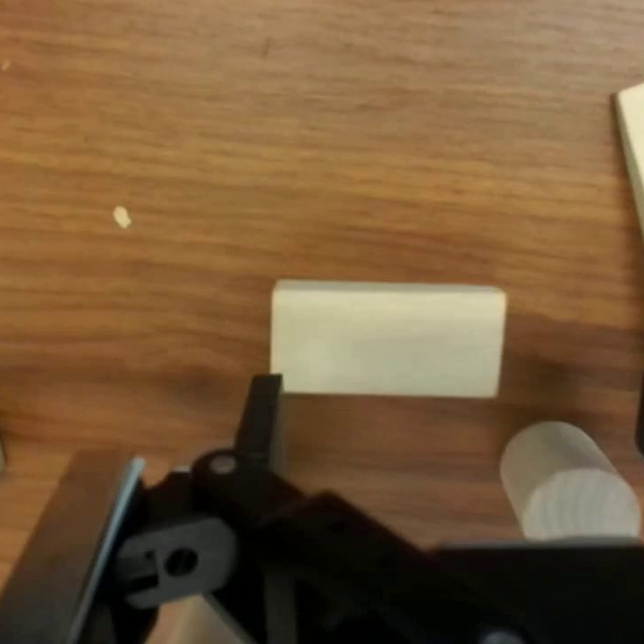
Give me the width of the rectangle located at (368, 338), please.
0.028 m
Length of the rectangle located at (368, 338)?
0.057 m
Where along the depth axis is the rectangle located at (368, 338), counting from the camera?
0.163 m
